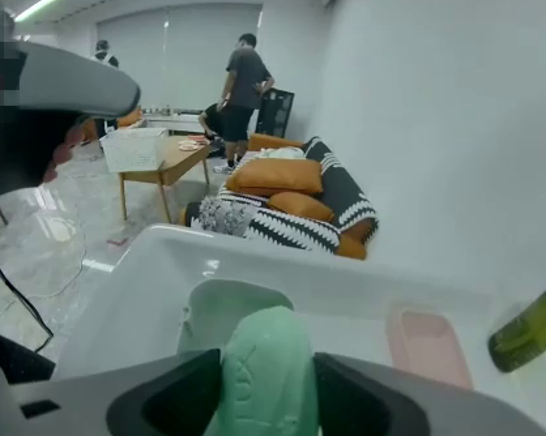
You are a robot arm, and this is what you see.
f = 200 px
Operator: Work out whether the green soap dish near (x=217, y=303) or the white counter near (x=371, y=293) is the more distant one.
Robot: white counter
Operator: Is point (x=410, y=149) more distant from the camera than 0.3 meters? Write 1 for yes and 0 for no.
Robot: 1
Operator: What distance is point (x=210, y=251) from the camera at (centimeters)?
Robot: 16.4
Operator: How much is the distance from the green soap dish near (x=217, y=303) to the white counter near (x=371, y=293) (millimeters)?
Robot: 143
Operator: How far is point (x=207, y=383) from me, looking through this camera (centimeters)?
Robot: 6.3
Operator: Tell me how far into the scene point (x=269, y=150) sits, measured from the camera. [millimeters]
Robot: 1796
